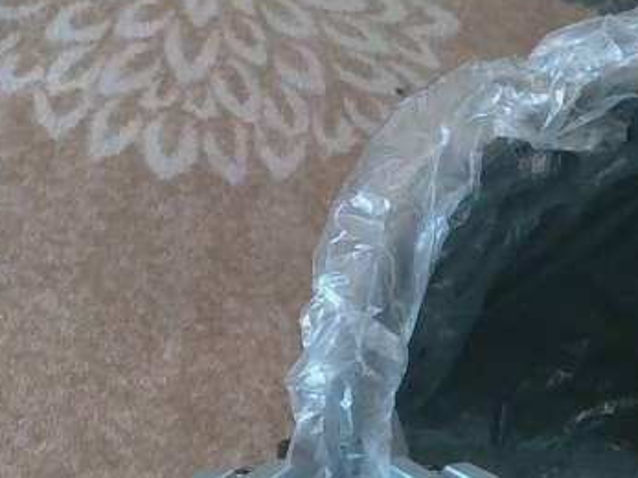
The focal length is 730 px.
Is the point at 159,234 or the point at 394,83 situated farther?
the point at 394,83

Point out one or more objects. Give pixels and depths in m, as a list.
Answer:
- liner [341, 385]: 0.154 m

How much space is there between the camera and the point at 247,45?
60.8cm

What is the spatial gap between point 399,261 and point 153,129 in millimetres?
416

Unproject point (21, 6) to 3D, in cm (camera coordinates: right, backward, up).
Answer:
(-23.5, -57.0, 18.3)

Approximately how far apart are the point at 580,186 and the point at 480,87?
1.78 inches

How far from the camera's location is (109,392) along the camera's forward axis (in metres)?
0.438

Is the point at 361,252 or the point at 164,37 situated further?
the point at 164,37

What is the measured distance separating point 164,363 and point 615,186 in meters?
0.320

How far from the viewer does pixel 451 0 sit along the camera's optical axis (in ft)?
2.289

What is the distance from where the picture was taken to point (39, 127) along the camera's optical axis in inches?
20.43

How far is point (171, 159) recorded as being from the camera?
533 mm

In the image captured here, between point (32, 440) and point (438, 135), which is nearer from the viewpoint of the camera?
point (438, 135)

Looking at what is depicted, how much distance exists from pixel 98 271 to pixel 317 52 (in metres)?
0.274

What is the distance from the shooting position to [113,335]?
0.456 m

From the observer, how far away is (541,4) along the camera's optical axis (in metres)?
0.728

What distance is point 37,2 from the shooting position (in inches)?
22.68

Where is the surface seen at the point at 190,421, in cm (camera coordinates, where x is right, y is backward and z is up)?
(-8.0, -44.2, -11.4)
